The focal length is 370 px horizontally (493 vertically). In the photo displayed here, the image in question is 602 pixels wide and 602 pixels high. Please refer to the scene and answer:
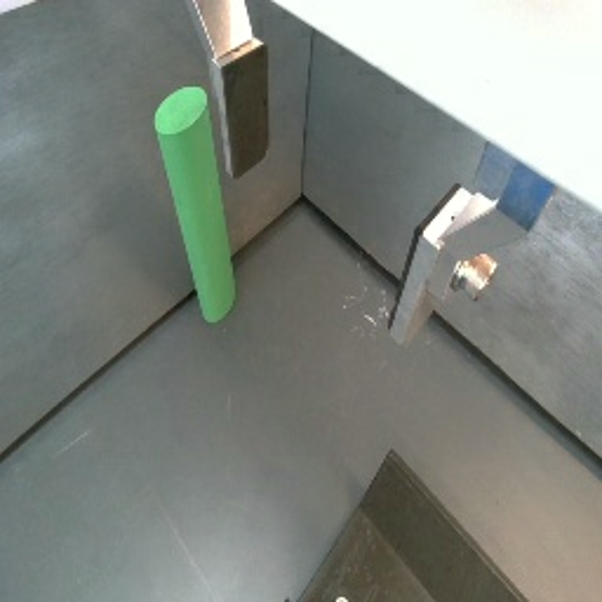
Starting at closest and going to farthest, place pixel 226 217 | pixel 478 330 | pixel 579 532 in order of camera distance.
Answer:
pixel 579 532
pixel 478 330
pixel 226 217

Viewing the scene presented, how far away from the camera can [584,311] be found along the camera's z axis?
0.280 metres

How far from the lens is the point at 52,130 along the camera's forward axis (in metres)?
0.289

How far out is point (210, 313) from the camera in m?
0.335

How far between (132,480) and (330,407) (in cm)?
15.9

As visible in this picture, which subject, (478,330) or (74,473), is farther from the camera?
(478,330)

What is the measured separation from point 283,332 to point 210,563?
5.95 inches

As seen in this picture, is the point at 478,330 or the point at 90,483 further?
the point at 478,330

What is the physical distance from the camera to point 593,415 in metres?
0.276

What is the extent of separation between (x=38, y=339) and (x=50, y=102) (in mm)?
141

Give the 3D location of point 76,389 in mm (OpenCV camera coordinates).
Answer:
(-185, 55, 310)

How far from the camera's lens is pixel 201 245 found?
0.284 metres

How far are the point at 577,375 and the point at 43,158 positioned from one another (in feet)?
1.427

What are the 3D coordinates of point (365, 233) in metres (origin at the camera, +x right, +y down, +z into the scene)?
(0.072, -0.053, 0.370)

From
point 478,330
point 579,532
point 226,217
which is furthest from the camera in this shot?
point 226,217

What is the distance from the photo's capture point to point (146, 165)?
326 millimetres

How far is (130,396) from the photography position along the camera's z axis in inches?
12.15

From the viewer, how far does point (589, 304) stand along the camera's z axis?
27.9 centimetres

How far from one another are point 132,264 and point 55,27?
0.150 m

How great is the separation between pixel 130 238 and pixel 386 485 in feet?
0.841

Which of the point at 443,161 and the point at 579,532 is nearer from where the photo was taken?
the point at 579,532

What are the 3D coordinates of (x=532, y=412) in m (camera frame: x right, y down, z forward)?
(0.197, 0.068, 0.301)

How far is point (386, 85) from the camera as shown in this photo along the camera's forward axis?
36.4 cm
